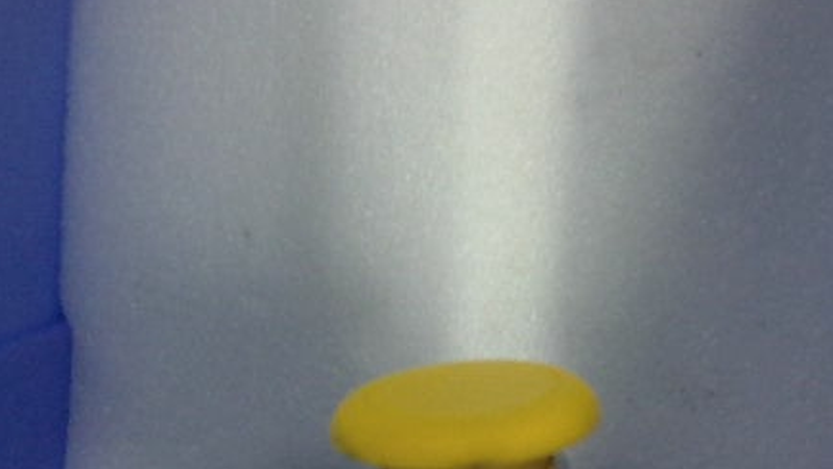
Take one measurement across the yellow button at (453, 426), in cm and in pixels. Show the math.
True span ≈ 4.6 cm
Endpoints: (333, 426), (594, 426)
Span in the image = 594 − 333 = 261 px
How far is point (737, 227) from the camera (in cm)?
18.0
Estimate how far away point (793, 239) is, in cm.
18.1
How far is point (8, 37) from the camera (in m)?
0.142
